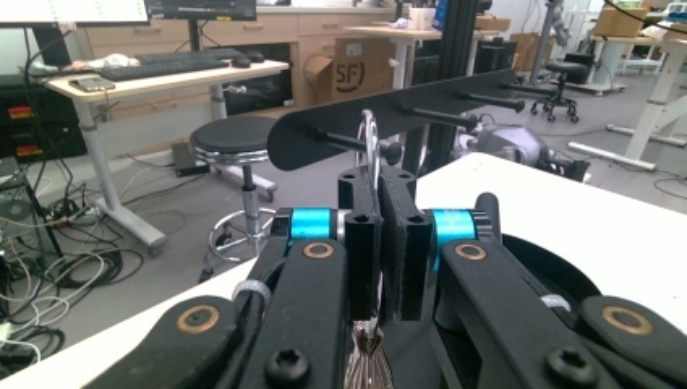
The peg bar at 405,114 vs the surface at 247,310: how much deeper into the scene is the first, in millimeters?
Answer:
131 millimeters.
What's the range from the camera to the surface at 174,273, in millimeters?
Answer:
1246 millimeters.
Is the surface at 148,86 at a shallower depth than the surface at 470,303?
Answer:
No.
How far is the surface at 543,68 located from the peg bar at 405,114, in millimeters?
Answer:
4158 millimeters.
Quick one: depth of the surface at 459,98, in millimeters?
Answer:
235 millimeters.
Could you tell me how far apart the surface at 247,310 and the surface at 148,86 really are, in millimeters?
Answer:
1225 millimeters.
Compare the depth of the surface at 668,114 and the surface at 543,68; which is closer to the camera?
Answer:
The surface at 668,114.
